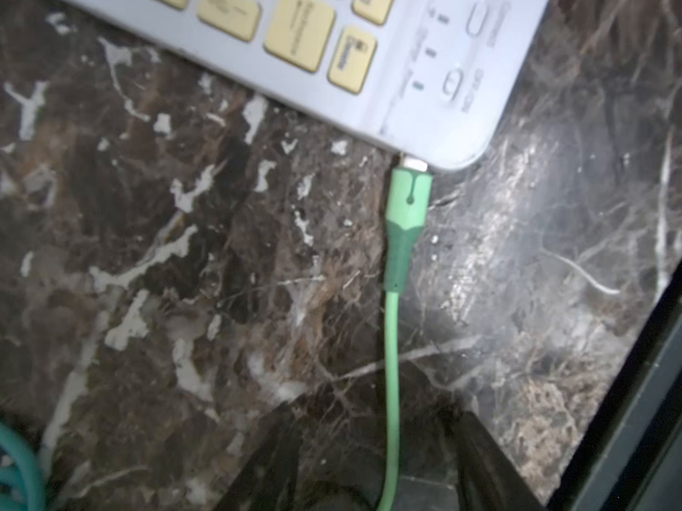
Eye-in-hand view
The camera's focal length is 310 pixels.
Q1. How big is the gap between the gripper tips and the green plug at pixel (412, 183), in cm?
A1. approx. 6.9 centimeters

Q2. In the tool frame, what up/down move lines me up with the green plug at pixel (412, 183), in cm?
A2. 6.6 centimeters up

